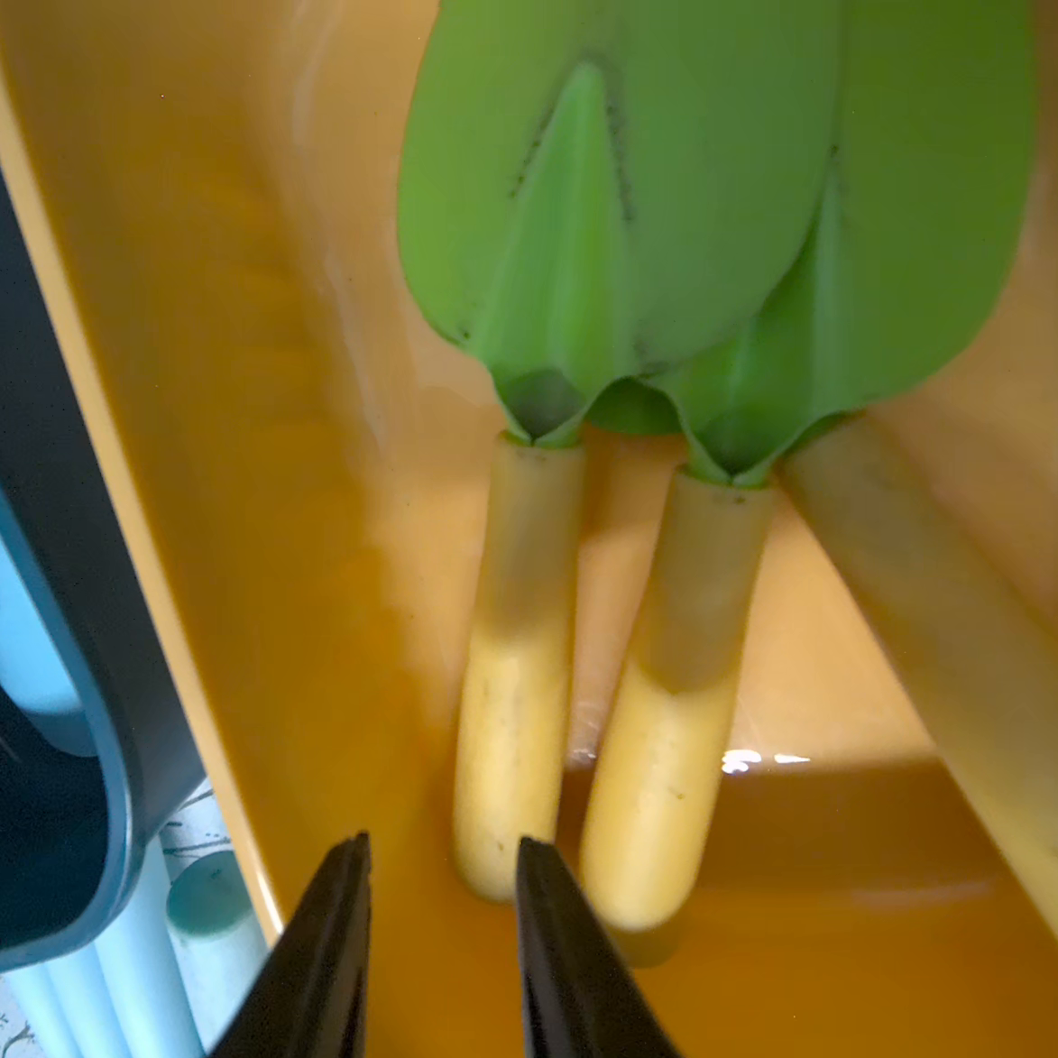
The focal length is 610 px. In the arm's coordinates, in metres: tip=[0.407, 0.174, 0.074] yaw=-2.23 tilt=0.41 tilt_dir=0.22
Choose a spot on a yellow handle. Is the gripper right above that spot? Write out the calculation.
Yellow handle: at (666, 738)
Where the gripper would land: (503, 765)
Offset right in the image ≈ 0.031 m
Offset up in the image ≈ 0.012 m
Image right, in the arm's axes = (cos(yaw), sin(yaw)) = (cos(-2.23), sin(-2.23)) = (-0.612, -0.790)
Image up, in the arm's axes = (-sin(yaw), cos(yaw)) = (0.790, -0.612)
Move = offset right × image right + offset up × image up = 0.031 × (-0.612, -0.790) + 0.012 × (0.790, -0.612) = (-0.009, -0.032) m
Target = tip + move = (0.407, 0.174) + (-0.009, -0.032) = (0.398, 0.142) m
Distance to move = √((-0.009)² + (-0.032)²) = 0.033 m
Lined up (within 0.02 m)? 0.033 ≥ 0.02, so no
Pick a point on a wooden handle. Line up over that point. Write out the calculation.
Wooden handle: at (515, 704)
Where the gripper would land: (503, 765)
Offset right in the image ≈ 0.003 m
Offset up in the image ≈ 0.014 m
Image right, in the arm's axes = (cos(yaw), sin(yaw)) = (cos(-2.23), sin(-2.23)) = (-0.612, -0.790)
Image up, in the arm's axes = (-sin(yaw), cos(yaw)) = (0.790, -0.612)
Move = offset right × image right + offset up × image up = 0.003 × (-0.612, -0.790) + 0.014 × (0.790, -0.612) = (0.009, -0.011) m
Target = tip + move = (0.407, 0.174) + (0.009, -0.011) = (0.416, 0.163) m
Distance to move = √(0.009² + (-0.011)²) = 0.014 m
Lined up already (within 0.02 m)? 0.014 < 0.02, so yes
